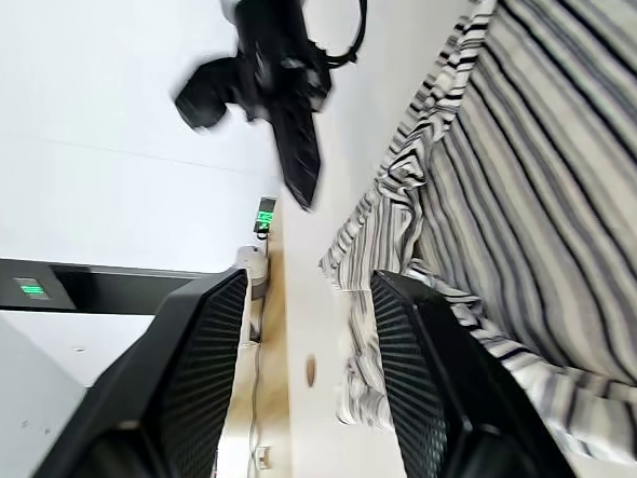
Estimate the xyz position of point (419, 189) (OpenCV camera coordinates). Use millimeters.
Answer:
(84, -41, 275)

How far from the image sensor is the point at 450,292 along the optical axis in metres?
0.217

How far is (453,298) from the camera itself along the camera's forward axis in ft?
0.696

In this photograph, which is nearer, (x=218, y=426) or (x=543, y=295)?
(x=218, y=426)

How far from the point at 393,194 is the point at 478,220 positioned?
86 mm

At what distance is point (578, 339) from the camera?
14.3 centimetres

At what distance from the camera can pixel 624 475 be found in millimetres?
118

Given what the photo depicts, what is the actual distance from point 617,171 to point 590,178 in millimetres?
11

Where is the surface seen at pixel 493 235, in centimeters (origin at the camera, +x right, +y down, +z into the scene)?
(10.6, -0.2, 19.9)

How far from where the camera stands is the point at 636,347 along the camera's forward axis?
0.406ft

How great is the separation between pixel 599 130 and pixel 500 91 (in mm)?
75

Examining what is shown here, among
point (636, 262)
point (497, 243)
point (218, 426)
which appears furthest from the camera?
point (497, 243)

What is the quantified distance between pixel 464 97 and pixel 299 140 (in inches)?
4.85

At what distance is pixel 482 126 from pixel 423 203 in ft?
0.224

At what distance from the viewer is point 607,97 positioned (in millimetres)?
152

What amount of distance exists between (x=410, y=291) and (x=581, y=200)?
0.132m

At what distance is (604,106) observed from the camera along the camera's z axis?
0.500ft

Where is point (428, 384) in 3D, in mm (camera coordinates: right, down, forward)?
(20, 26, 57)

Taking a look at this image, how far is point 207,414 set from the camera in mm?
66

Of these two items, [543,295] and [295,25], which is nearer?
[543,295]

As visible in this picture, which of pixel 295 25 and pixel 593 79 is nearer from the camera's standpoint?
pixel 593 79

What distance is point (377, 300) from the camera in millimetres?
94

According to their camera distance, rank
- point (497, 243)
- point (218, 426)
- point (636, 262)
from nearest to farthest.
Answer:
point (218, 426) < point (636, 262) < point (497, 243)
